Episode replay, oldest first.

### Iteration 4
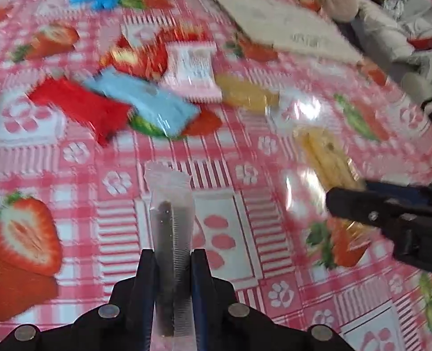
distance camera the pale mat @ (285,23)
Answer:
That's 39.1 centimeters.
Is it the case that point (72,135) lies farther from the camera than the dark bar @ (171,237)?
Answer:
Yep.
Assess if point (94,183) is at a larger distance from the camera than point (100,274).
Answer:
Yep.

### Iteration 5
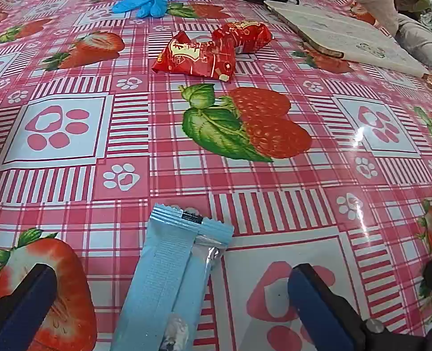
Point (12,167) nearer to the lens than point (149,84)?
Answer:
Yep.
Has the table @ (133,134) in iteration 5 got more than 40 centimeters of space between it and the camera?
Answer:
Nope.
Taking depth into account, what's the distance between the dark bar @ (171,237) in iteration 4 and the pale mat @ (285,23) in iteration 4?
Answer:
Close to 41.3 centimeters.
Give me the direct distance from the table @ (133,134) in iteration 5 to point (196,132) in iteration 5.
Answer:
I'd say 3.8 centimeters.
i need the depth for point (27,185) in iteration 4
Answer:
I'd say 15.4 centimeters.
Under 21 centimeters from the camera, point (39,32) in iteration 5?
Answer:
Nope.
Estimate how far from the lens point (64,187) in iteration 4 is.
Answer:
I'd estimate 16.3 centimeters.
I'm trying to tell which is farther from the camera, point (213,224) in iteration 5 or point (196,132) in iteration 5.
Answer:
Point (196,132) in iteration 5 is farther.
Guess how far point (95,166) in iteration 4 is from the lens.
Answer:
Somewhere near 17.7 centimeters.
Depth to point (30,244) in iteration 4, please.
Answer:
Somewhere near 13.5 centimeters.
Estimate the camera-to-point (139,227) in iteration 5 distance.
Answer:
Somewhere near 12.0 centimeters.
